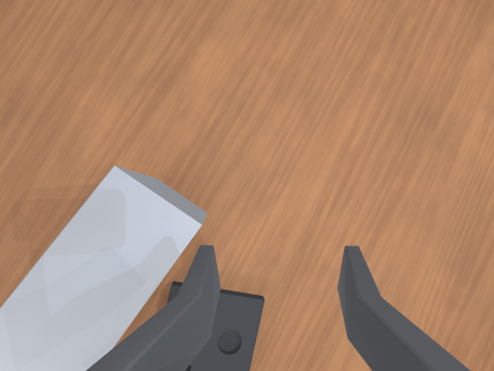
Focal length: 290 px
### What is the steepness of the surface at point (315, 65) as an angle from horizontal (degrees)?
0 degrees

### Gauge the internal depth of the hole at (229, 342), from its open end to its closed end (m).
0.005 metres

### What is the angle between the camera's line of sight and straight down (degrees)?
6 degrees

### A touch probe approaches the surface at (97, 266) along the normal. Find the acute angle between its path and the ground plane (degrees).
90 degrees

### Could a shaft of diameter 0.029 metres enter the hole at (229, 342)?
no

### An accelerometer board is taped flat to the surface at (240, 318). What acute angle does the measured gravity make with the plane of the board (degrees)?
90 degrees

